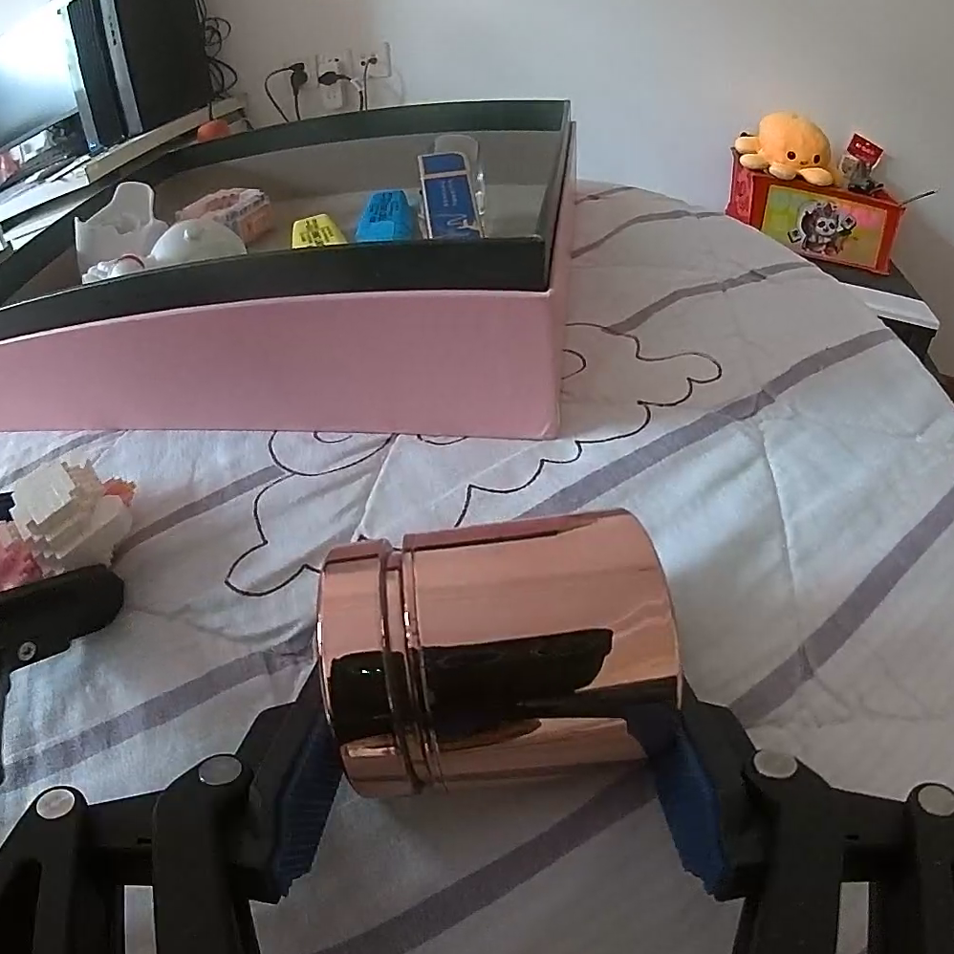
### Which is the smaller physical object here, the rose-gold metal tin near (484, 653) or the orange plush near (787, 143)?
rose-gold metal tin

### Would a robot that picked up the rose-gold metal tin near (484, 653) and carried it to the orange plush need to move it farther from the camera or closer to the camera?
farther

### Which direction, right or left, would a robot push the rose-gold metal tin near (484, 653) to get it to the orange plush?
right

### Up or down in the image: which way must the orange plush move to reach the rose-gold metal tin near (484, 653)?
down

